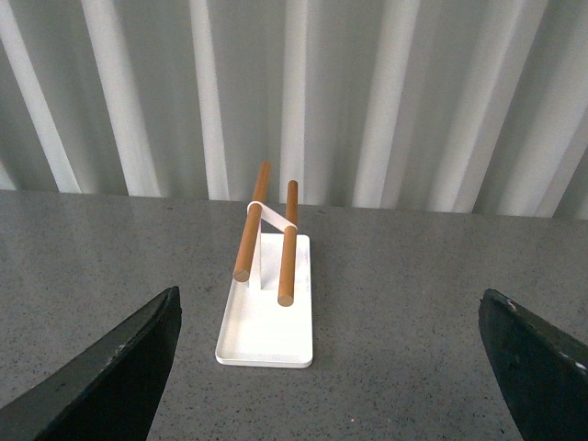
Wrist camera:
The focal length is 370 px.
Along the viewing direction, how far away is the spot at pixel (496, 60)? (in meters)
0.565
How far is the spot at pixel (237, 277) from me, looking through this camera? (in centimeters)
33.8
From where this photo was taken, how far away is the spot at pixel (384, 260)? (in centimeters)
57.7
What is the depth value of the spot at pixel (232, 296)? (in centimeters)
48.9
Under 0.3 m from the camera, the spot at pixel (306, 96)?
No
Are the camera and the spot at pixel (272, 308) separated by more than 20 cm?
Yes
